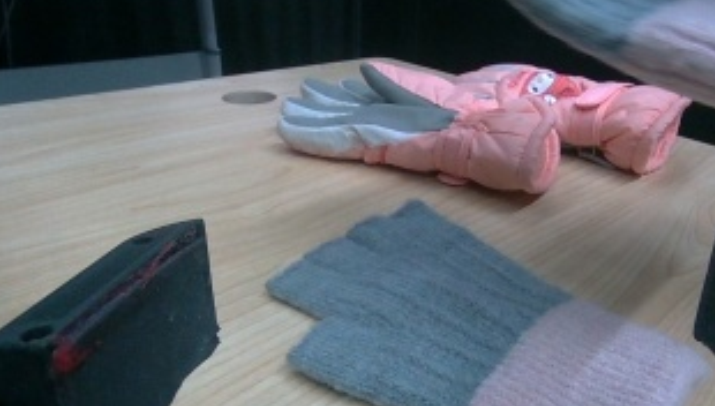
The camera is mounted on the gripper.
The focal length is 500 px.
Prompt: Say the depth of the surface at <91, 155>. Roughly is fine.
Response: 14 inches

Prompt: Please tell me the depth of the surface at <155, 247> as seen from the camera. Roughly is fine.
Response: 3 inches

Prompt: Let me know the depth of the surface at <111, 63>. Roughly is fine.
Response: 47 inches

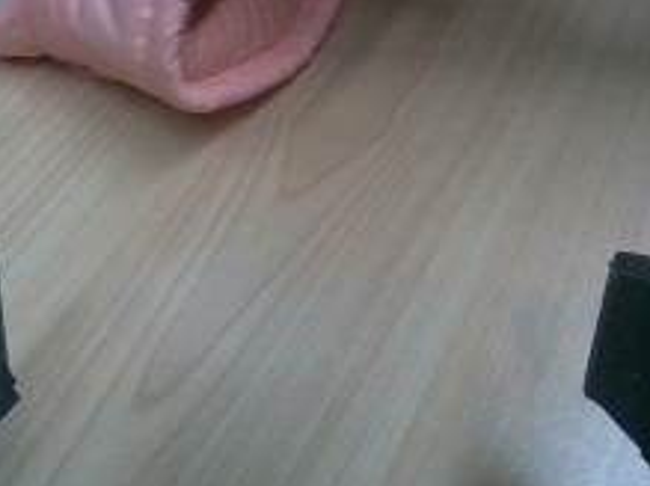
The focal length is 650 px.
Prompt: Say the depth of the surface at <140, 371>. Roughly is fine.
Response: 5 inches

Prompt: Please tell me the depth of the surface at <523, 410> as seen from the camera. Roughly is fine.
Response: 5 inches

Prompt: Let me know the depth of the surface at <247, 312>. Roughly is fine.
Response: 5 inches

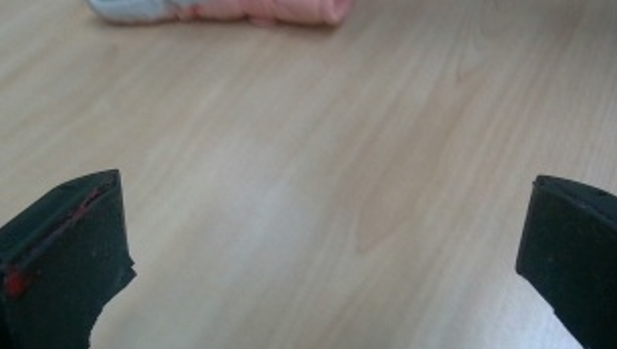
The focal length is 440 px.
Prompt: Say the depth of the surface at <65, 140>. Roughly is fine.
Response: 10 inches

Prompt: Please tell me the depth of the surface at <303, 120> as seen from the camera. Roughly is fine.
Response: 10 inches

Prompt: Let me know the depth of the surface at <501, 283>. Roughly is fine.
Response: 8 inches

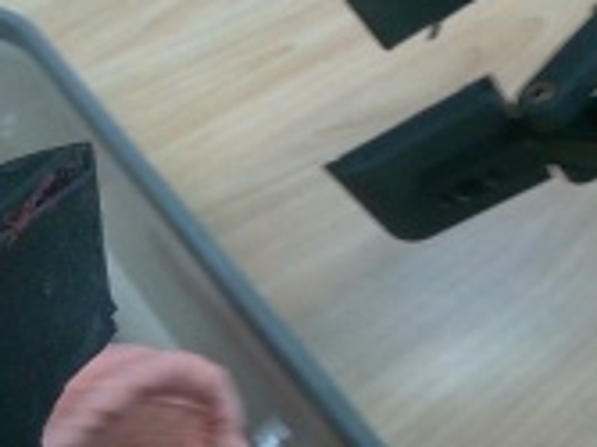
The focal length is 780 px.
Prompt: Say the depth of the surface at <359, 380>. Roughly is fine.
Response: 11 inches

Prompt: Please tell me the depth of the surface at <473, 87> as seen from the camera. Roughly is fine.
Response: 6 inches

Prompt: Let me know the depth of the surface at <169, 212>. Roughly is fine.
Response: 9 inches

